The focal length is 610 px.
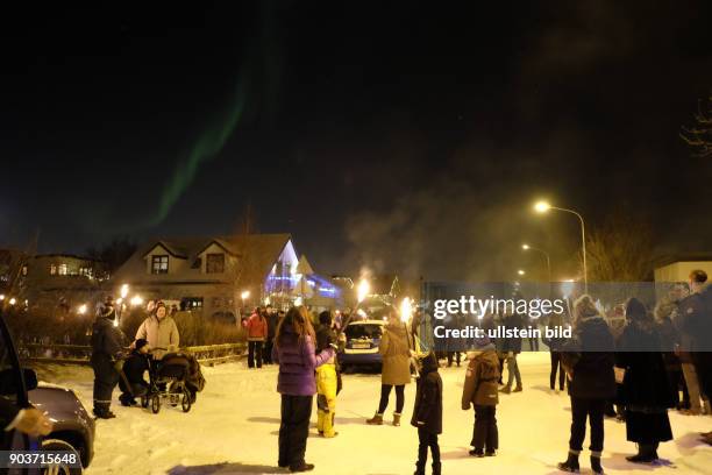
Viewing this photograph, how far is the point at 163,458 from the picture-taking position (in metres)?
8.35

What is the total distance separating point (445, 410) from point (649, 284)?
32977 millimetres

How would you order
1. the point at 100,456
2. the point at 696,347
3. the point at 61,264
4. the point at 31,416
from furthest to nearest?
the point at 61,264 > the point at 696,347 > the point at 100,456 > the point at 31,416

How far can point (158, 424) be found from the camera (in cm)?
1080

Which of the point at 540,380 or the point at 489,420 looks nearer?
the point at 489,420

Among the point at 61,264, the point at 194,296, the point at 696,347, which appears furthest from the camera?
the point at 61,264

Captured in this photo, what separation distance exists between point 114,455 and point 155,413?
3.68 metres

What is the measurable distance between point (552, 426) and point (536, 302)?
70.4ft

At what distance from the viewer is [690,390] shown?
444 inches

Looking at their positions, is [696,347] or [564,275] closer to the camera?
[696,347]

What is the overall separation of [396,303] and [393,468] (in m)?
4.89

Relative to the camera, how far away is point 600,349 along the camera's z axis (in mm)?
8062

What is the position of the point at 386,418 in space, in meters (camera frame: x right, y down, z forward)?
(0.59, 3.49, 11.76)

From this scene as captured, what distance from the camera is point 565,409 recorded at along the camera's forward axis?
41.6 feet

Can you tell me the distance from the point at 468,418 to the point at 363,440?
3057 mm

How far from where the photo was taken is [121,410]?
39.6ft

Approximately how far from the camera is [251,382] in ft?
55.8

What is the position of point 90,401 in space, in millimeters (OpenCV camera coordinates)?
(-5658, 3479, 12969)

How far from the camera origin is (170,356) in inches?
483

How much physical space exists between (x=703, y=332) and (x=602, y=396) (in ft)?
11.8

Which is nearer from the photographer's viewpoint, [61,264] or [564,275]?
[564,275]

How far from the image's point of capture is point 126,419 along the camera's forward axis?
436 inches

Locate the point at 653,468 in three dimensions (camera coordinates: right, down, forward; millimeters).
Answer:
(3941, 3062, 8078)
